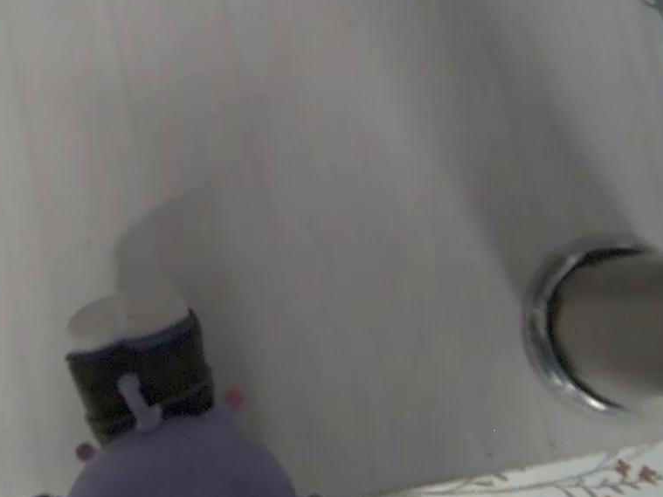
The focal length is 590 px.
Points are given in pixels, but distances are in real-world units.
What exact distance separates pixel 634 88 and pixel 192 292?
91 mm

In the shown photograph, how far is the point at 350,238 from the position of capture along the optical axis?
0.384ft

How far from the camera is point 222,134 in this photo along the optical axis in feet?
0.37

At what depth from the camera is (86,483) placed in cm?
8.0

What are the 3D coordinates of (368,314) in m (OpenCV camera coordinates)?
(0.005, 0.011, 0.118)

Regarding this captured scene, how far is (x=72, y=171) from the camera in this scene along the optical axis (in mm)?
107

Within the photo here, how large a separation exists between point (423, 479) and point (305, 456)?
0.072 ft

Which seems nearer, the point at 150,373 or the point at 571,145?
the point at 150,373

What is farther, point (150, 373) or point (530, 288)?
point (530, 288)

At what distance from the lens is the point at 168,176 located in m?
0.11

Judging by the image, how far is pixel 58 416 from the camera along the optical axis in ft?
0.35

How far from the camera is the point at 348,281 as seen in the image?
11.7 cm

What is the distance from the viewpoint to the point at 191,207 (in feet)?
0.36

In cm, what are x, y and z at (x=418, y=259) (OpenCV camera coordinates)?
(1.5, 0.2, 11.9)

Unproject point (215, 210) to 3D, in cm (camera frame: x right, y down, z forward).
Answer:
(-2.3, -0.7, 11.2)

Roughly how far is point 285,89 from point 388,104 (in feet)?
0.07

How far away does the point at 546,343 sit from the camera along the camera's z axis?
12.1cm

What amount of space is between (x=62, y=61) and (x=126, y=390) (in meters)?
0.06

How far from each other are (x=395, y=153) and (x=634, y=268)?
41 mm

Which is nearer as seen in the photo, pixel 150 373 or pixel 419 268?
pixel 150 373

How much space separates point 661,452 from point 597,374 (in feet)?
0.34
